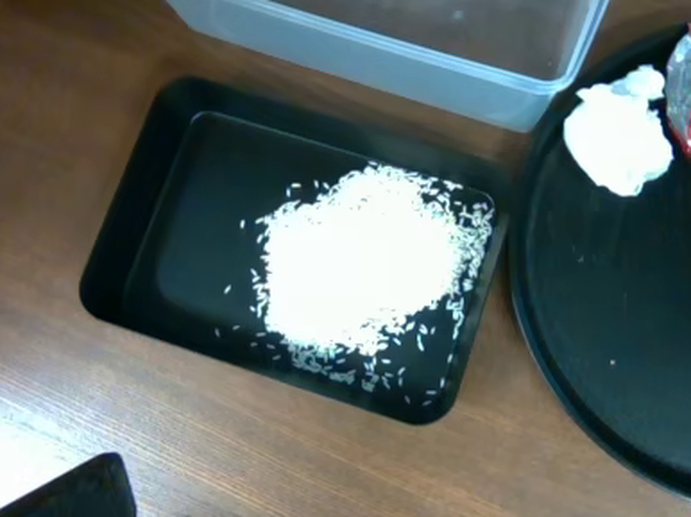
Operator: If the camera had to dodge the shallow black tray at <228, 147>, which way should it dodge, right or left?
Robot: right
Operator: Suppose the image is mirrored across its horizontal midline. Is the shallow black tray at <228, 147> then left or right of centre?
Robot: left
